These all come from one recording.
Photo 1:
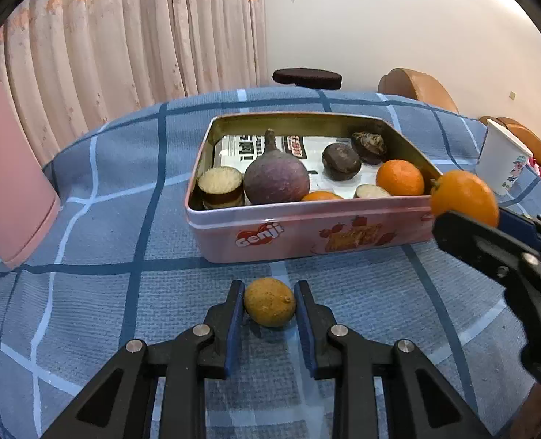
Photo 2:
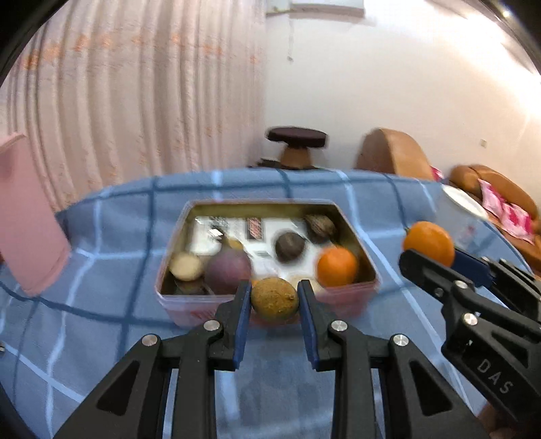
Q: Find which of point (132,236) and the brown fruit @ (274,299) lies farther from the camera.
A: That's point (132,236).
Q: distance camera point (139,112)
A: Looks like 79.8 cm.
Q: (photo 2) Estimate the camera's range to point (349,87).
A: 179.2 cm.
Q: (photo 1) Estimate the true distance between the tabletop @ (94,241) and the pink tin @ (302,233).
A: About 19.0 cm, straight-line.
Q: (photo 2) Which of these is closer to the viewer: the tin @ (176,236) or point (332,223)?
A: Going with the tin @ (176,236).
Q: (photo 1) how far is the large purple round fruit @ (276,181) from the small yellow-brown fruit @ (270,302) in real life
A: Somewhere around 7.9 cm.
